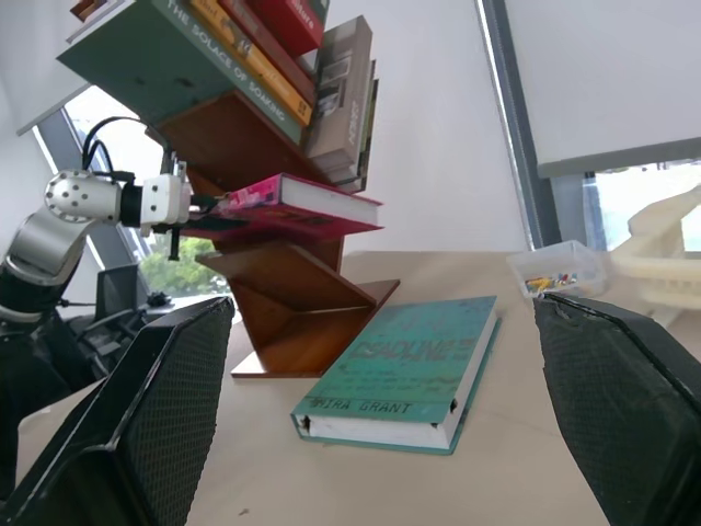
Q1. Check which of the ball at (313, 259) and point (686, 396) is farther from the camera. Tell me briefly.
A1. The camera can't see the ball from here.

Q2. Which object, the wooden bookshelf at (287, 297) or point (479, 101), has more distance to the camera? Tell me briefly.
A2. Point (479, 101) lies farther out.

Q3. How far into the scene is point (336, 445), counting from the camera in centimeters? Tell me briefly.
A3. That's 41.3cm.

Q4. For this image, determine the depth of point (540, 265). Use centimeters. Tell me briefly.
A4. Its depth is about 59.4cm.

